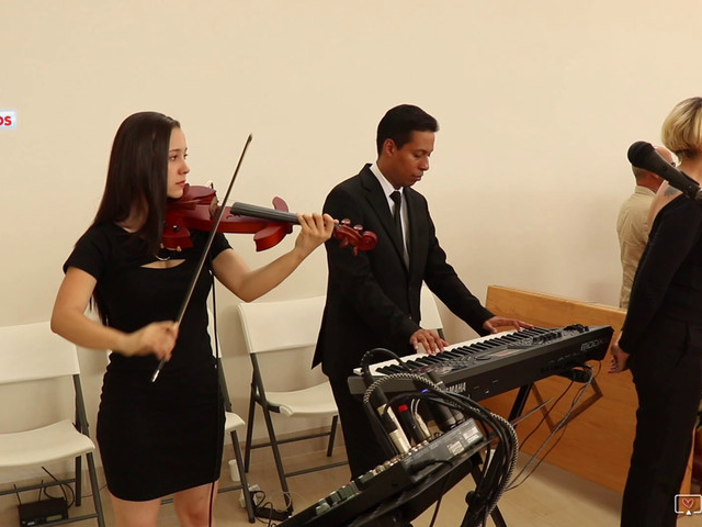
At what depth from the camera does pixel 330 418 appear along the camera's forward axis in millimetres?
4123

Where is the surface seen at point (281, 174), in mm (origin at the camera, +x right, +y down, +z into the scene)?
(-351, -451, 3848)

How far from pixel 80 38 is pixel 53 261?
990 mm

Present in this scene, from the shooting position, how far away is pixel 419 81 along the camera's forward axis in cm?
418

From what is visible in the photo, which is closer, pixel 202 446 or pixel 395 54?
pixel 202 446

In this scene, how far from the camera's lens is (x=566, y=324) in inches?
137

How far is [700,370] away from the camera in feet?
7.83

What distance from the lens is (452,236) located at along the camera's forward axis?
14.3ft

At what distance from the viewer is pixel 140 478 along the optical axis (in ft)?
6.41

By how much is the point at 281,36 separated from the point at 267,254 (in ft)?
3.54

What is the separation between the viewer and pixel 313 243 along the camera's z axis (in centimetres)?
201

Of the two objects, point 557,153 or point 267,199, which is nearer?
point 267,199

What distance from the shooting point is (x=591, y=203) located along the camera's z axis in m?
4.90

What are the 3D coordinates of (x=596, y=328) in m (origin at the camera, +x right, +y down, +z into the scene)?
(0.75, 0.20, 2.34)

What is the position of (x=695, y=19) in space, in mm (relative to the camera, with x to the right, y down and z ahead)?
(2382, -1685, 5237)

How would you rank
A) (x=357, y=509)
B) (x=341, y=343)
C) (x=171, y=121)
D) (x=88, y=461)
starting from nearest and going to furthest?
(x=357, y=509) → (x=171, y=121) → (x=341, y=343) → (x=88, y=461)

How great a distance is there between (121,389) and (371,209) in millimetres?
973

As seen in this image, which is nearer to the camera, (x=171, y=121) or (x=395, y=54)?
(x=171, y=121)

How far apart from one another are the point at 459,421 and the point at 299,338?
2.63 metres

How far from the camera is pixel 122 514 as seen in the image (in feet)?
6.49

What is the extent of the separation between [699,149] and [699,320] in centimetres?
53

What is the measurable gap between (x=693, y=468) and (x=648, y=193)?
50.4 inches

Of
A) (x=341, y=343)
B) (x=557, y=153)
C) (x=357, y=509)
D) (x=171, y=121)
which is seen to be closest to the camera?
(x=357, y=509)
